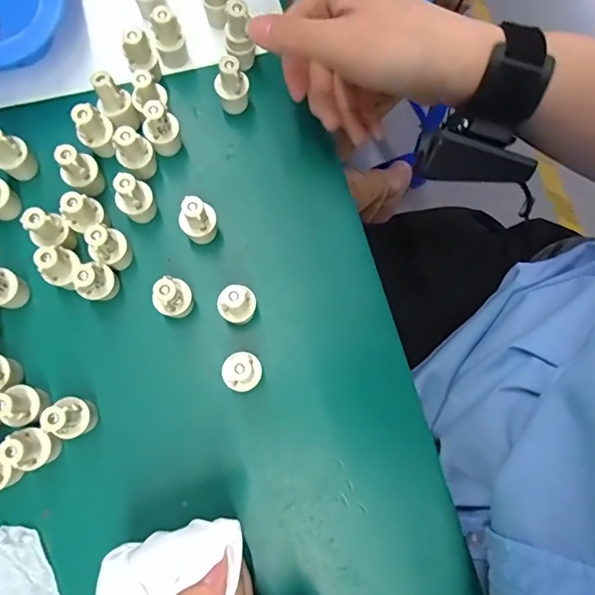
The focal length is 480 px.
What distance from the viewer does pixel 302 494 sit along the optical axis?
0.991 feet

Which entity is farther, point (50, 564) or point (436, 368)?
point (436, 368)

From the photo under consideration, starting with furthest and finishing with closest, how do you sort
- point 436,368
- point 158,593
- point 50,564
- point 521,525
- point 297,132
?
point 436,368, point 297,132, point 50,564, point 521,525, point 158,593

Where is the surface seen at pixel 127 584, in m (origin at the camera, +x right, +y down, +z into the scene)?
(-0.076, 0.129, 0.216)

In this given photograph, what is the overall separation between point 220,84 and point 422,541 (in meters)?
0.330

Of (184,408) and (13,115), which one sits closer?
(184,408)

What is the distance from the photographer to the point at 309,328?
323 millimetres

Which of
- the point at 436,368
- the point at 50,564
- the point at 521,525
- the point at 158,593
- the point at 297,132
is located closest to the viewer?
the point at 158,593

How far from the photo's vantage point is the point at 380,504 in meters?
0.304

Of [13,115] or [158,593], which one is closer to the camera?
[158,593]

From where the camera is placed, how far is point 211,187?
34.6 centimetres

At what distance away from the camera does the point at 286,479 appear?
0.992ft

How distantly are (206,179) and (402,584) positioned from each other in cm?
29.9

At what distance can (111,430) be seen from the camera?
0.306 meters

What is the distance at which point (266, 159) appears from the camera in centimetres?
35.0

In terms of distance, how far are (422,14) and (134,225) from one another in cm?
22.2

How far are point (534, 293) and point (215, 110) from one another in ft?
0.957

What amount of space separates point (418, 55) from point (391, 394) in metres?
0.203

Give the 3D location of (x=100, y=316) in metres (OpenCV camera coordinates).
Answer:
(-0.133, 0.013, 0.324)

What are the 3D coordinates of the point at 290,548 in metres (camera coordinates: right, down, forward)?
(-0.004, 0.154, 0.295)

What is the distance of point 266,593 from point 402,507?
3.87 inches

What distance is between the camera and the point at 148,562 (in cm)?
21.9

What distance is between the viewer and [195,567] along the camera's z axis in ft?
0.715
